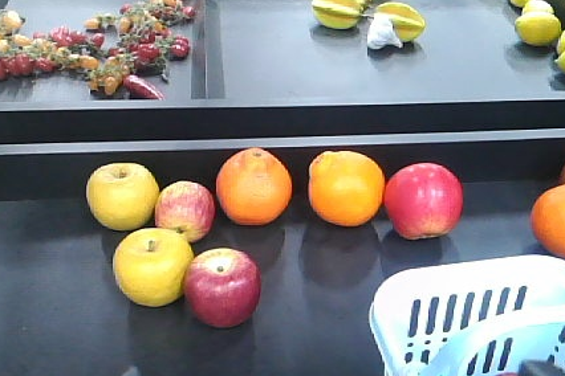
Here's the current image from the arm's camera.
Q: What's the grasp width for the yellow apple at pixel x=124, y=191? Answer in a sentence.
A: I'd say 7.7 centimetres.
